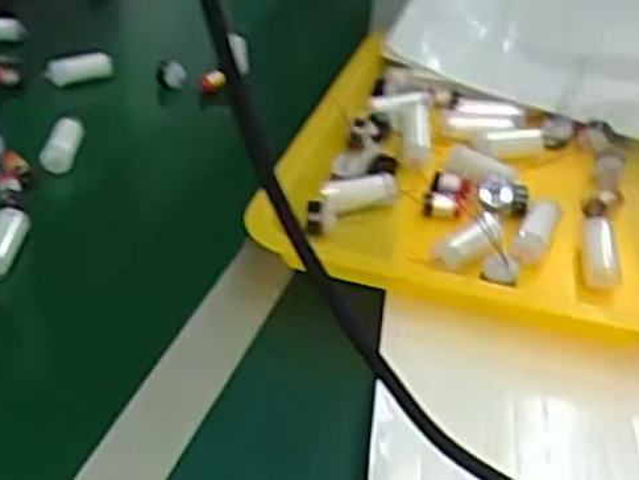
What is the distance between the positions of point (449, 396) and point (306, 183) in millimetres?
202

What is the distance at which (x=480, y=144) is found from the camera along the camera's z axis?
653mm

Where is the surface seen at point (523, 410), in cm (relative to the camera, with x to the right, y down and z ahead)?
(10.4, 8.7, 46.2)

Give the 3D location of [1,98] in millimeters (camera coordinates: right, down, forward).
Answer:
(-293, -131, 826)

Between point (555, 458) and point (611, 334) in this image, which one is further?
point (611, 334)

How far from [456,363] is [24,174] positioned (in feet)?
1.18

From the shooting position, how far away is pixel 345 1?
0.83 metres

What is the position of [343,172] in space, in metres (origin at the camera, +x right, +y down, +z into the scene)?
(0.016, -0.045, 0.599)

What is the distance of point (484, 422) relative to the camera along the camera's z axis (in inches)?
17.97

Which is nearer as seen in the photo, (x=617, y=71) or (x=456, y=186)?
(x=456, y=186)

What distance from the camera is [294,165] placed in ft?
2.03

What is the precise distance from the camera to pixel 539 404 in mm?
466

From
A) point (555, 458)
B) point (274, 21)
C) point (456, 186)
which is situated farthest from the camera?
point (274, 21)

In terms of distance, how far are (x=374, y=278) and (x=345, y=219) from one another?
0.08m

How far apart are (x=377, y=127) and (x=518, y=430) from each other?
27.6 cm

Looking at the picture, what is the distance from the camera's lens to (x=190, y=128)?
0.85 metres

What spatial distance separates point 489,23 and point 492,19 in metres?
0.02

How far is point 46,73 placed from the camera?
78.1 cm

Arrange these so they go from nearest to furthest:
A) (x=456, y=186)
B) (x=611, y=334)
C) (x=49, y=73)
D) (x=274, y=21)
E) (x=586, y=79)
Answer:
(x=611, y=334) → (x=456, y=186) → (x=586, y=79) → (x=49, y=73) → (x=274, y=21)

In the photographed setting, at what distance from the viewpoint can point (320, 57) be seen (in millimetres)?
955

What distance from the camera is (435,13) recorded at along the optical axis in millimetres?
756

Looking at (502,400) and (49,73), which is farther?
(49,73)

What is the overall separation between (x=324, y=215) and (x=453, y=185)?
0.312ft
